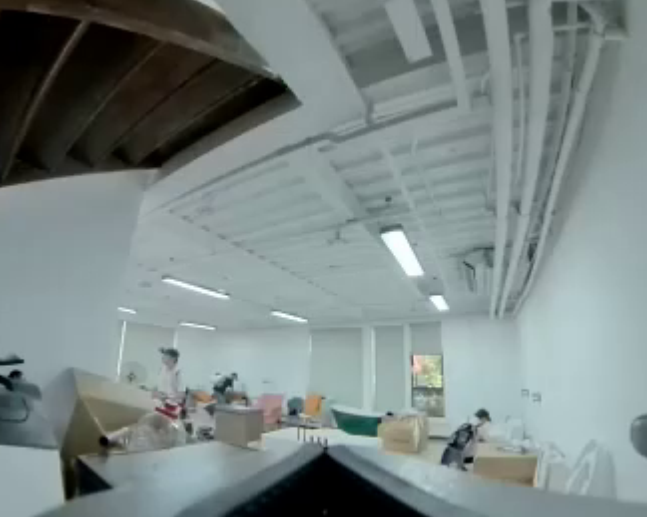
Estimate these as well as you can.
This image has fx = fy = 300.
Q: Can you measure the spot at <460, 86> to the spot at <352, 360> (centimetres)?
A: They're about 562 centimetres apart.
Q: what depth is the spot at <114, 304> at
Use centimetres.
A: Roughly 165 centimetres.
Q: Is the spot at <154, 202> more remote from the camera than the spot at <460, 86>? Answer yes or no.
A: Yes.
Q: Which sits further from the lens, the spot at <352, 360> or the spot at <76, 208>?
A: The spot at <352, 360> lies farther out.
